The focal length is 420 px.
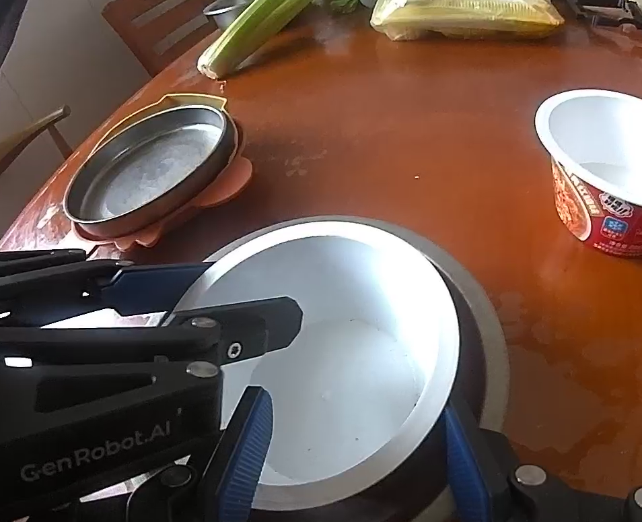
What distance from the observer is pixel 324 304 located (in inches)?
7.01

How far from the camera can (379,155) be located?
0.917ft

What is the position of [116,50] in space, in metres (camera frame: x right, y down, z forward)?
(-0.717, -0.732, 1.172)

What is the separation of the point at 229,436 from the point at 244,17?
0.487 m

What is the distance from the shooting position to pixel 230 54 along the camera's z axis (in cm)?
44.9

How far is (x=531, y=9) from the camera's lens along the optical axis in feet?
1.113

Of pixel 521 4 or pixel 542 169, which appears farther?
pixel 521 4

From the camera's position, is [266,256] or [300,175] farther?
[300,175]

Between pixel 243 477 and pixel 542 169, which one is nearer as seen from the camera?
pixel 243 477

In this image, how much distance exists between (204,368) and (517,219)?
19.3 centimetres

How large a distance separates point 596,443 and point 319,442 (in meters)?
0.114

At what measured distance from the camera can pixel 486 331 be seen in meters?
0.128

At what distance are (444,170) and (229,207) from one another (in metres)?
0.147

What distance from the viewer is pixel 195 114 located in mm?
316

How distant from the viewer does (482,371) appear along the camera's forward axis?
12.0cm

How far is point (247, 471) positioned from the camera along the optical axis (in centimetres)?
8.8

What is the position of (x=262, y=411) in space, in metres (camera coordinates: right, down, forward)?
(-0.016, 0.040, 0.106)

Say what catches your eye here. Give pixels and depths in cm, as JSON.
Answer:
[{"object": "empty red-and-white noodle cup", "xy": [615, 216], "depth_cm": 15.6}, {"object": "grey metal bowl", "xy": [484, 337], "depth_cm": 12.7}, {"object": "white bowl", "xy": [346, 304], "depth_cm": 17.5}, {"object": "steel oval plate", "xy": [151, 169], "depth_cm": 30.2}]
